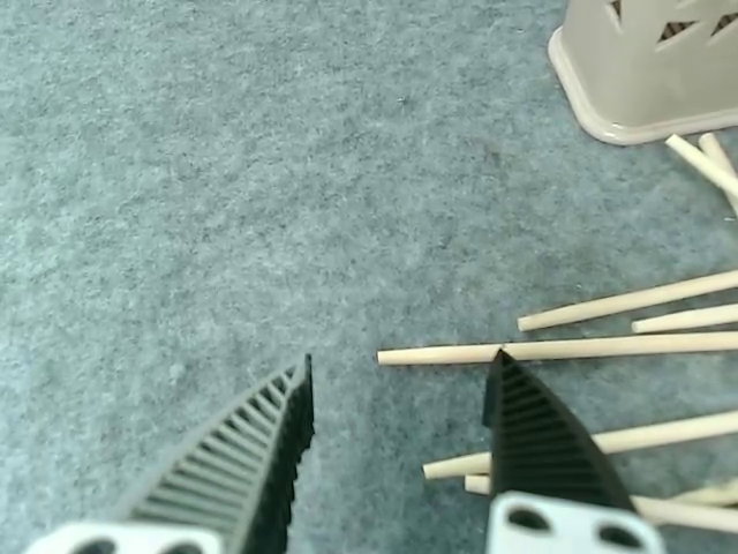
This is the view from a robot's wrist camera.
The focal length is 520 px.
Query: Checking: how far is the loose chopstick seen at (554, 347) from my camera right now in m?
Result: From the viewpoint of this photo, the loose chopstick seen at (554, 347) is 0.150 meters away.
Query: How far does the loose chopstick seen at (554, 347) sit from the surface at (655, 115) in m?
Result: In the real scene, the surface at (655, 115) and the loose chopstick seen at (554, 347) are separated by 0.087 meters, point to point.
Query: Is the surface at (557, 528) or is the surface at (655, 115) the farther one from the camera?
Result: Looking at the surface at (557, 528) and the surface at (655, 115), the one further back is the surface at (655, 115).
